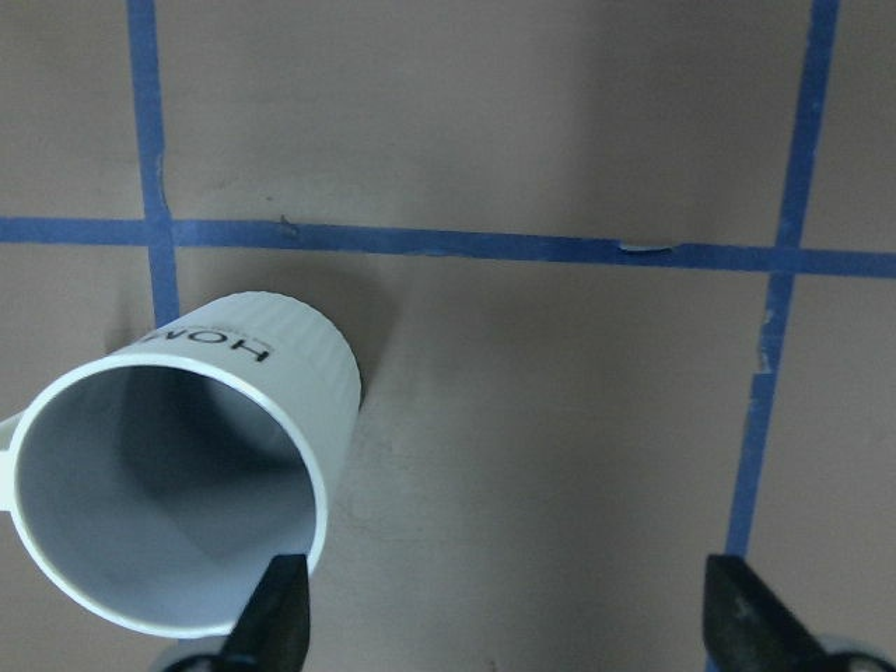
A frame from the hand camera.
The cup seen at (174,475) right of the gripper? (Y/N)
N.
